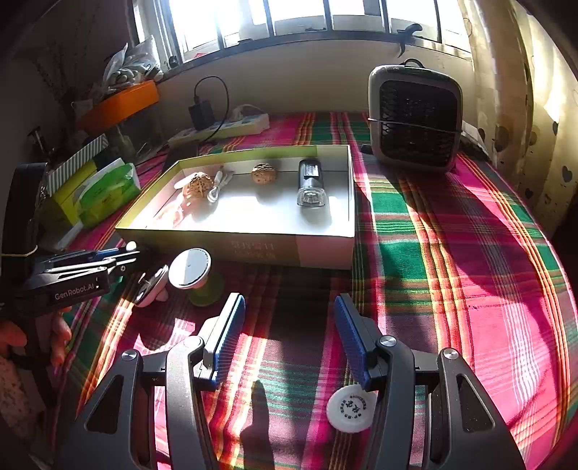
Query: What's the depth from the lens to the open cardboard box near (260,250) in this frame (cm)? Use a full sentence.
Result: From the lens, the open cardboard box near (260,250) is about 16.2 centimeters away.
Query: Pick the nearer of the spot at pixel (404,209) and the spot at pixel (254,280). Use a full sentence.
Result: The nearer to the camera, of the spot at pixel (404,209) and the spot at pixel (254,280), is the spot at pixel (254,280).
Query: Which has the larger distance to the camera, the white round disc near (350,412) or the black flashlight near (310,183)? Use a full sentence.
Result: Of the white round disc near (350,412) and the black flashlight near (310,183), the one with the larger depth is the black flashlight.
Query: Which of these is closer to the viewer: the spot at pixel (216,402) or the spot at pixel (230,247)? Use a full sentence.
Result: Of the spot at pixel (216,402) and the spot at pixel (230,247), the one in front from the camera's view is the spot at pixel (216,402).
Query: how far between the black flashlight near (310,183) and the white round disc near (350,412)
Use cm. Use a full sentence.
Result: The black flashlight near (310,183) and the white round disc near (350,412) sit about 19.0 centimeters from each other.
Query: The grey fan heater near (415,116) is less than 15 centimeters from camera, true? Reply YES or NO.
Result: NO
